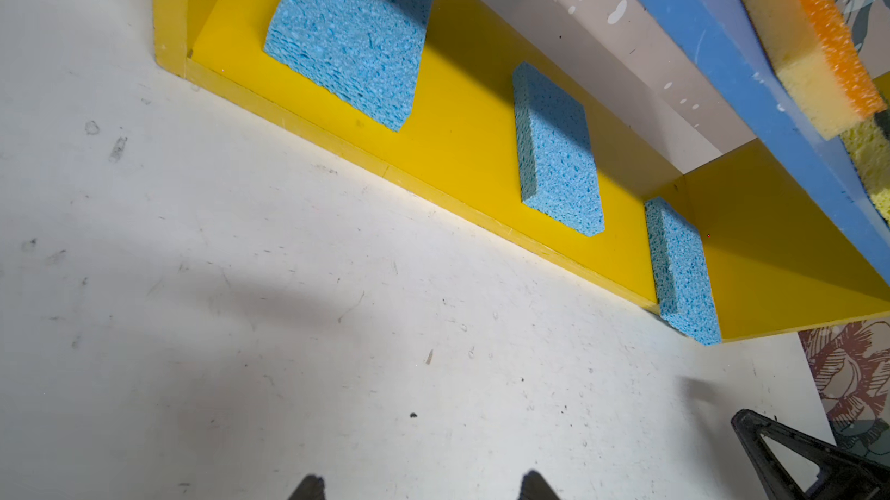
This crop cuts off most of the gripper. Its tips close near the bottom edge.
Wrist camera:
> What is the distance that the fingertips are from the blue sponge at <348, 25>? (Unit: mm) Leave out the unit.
204
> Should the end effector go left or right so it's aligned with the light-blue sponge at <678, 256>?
right
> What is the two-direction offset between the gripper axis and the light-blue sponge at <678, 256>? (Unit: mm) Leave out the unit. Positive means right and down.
(239, 47)
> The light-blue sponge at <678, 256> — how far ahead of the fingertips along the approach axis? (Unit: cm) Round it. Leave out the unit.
25
